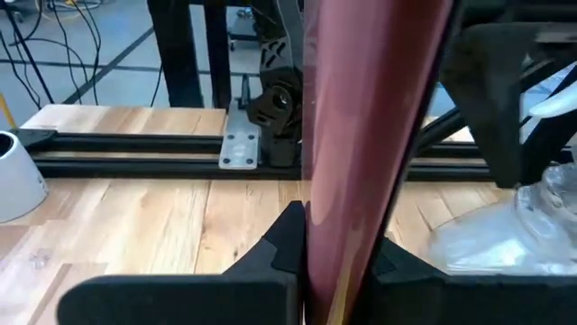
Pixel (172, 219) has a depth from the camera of 34 cm.
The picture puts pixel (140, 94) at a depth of 191 cm.
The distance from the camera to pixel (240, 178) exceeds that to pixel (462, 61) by 24 cm.
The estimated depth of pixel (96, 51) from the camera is 235 cm.
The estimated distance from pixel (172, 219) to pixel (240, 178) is 10 cm.
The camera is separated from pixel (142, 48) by 248 cm.
